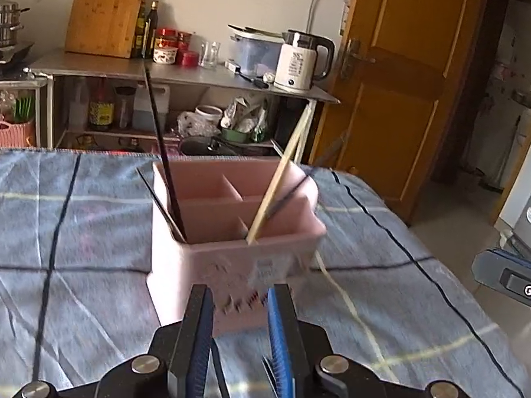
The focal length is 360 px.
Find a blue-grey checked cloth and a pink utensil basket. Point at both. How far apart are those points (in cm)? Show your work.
Blue-grey checked cloth: pixel (19, 276), depth ≈ 32.9 cm
Pink utensil basket: pixel (236, 276), depth ≈ 31.0 cm
Difference in the image plane ≈ 23.3 cm
Depth difference = 32.9 - 31.0 = 1.9 cm
Total distance = √(difference in the image plane² + depth difference²) = √(23.3² + 1.9²) = 23.4 cm
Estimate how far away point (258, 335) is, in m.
0.34
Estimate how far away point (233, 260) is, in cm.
29.6
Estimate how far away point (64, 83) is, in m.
1.32
